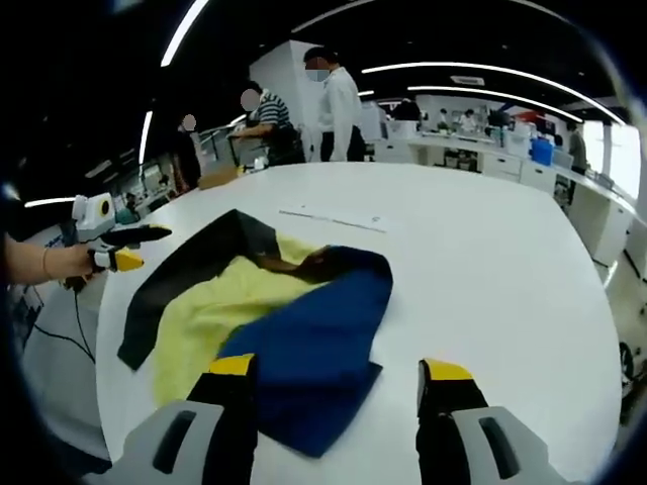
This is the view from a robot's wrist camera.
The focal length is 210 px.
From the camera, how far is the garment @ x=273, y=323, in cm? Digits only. 17.0
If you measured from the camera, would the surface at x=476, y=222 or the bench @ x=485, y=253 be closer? bench @ x=485, y=253
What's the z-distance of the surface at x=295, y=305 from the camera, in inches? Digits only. 7.6
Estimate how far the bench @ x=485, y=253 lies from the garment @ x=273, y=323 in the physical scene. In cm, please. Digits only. 31.0
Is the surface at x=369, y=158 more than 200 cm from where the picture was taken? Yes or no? Yes
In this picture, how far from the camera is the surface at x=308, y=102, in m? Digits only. 2.166
